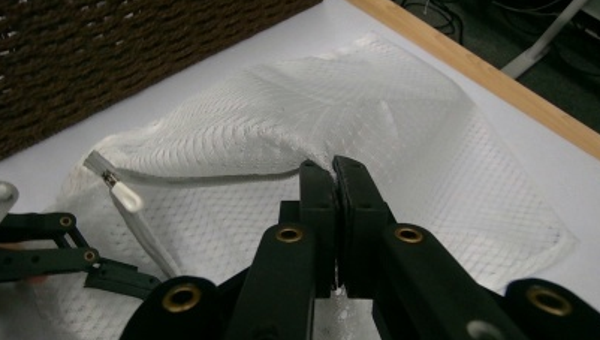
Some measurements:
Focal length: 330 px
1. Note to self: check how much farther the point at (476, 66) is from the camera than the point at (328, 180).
About 251 mm.
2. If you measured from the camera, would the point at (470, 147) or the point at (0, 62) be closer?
The point at (0, 62).
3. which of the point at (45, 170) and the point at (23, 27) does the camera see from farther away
The point at (45, 170).
